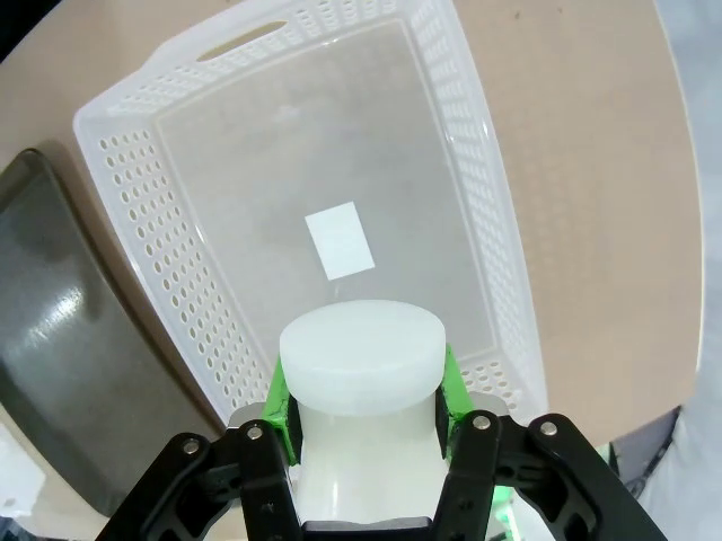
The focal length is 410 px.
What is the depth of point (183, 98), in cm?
24.0
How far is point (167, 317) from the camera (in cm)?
22.3
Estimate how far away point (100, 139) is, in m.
0.193
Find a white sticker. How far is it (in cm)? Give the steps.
Pixel: (340, 241)
Edge pixels: (328, 208), (351, 274)
Span in pixels = sqrt((351 - 328)**2 + (274 - 208)**2) = 70 px
Physical span ~ 5.0 cm
Depth = focal length * physical span / span in pixels = 410 * 5.0 / 70 = 29.3 cm
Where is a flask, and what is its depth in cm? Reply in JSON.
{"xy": [358, 352], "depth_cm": 12.1}
